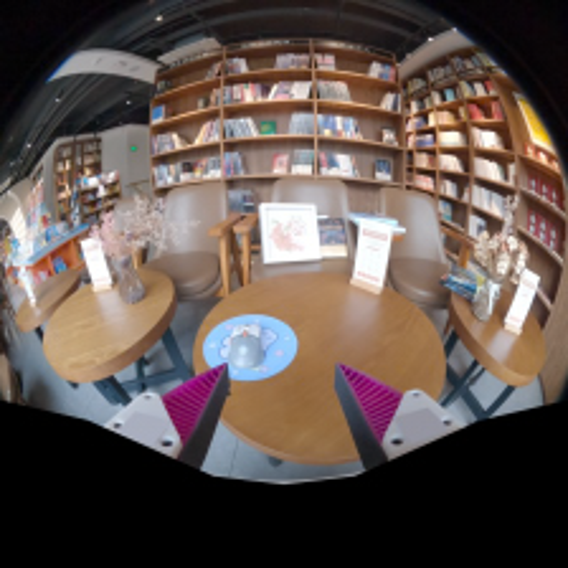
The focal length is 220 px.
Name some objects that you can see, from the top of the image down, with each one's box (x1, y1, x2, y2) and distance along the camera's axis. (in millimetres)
book: [259, 122, 276, 134]; 1794 mm
book: [380, 127, 398, 145]; 1603 mm
book: [271, 152, 289, 175]; 2008 mm
book: [375, 160, 393, 180]; 1818 mm
brown leather chair: [251, 178, 355, 281]; 1171 mm
brown leather chair: [145, 183, 243, 302]; 1045 mm
brown leather chair: [378, 188, 449, 309]; 1085 mm
white framed picture: [259, 203, 322, 264]; 1075 mm
white sign card: [350, 218, 393, 294]; 608 mm
book: [317, 218, 347, 259]; 1129 mm
glass vase: [112, 256, 145, 304]; 556 mm
blue round mouse pad: [203, 314, 299, 380]; 476 mm
gray computer mouse: [228, 332, 264, 368]; 400 mm

